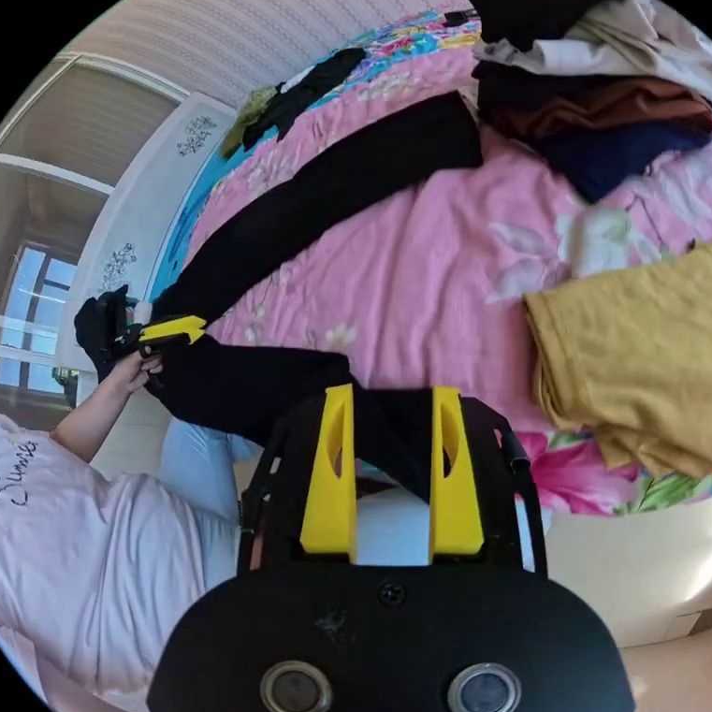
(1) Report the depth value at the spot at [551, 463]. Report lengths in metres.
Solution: The camera is 0.183 metres from the spot at [551, 463].
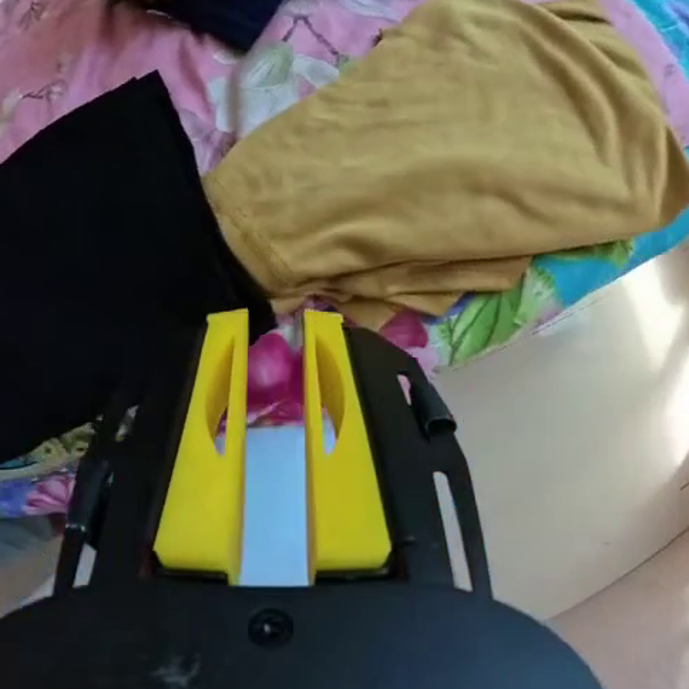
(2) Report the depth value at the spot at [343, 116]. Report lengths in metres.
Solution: The camera is 0.210 metres from the spot at [343, 116].
